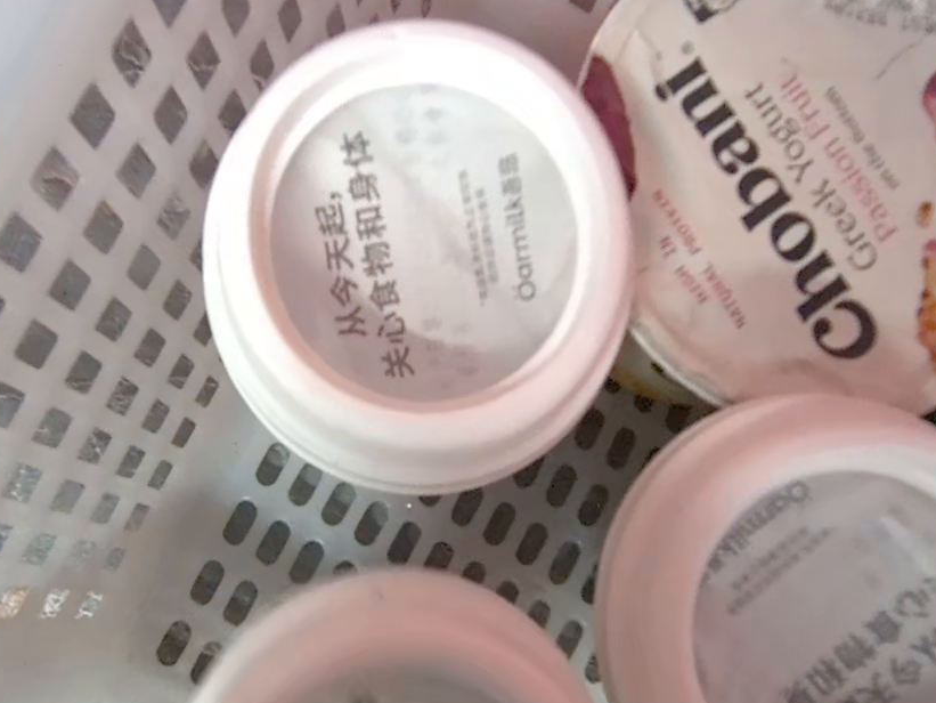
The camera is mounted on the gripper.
Q: How wide do my fingers need to spread to hold the white-lidded cup at (416, 248)? (in cm) Answer in a sentence.
A: The span of the white-lidded cup at (416, 248) from edge to edge is 6.6cm.
Q: Which is the far one, the wider foil-lidded Chobani cup at (804, 90) or the white-lidded cup at (416, 248)? Answer in a sentence.
A: Of the wider foil-lidded Chobani cup at (804, 90) and the white-lidded cup at (416, 248), the one farther from the camera is the wider foil-lidded Chobani cup.
